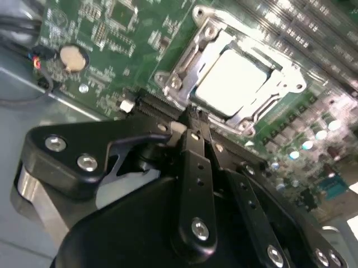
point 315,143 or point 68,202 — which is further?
point 315,143

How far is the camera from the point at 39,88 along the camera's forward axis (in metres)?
0.189

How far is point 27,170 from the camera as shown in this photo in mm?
68

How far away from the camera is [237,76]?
0.539 ft

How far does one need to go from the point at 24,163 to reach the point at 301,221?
10.6cm

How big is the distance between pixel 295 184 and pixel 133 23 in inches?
8.65

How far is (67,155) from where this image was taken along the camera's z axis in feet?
0.225

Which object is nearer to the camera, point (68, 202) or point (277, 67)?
point (68, 202)

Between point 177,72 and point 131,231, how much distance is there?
132 millimetres

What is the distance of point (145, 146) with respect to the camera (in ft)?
0.345

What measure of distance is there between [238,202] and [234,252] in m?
0.018

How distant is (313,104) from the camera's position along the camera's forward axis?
174 mm

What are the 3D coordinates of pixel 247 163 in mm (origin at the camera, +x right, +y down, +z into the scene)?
(39, 17, 123)

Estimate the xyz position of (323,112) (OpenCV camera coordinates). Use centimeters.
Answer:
(11.9, -1.7, 18.0)

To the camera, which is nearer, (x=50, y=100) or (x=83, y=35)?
(x=83, y=35)

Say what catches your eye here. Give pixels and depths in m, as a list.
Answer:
- cpu cover (187, 73): 0.169 m

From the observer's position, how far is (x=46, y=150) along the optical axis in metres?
0.066

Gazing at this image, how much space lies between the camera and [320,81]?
167mm
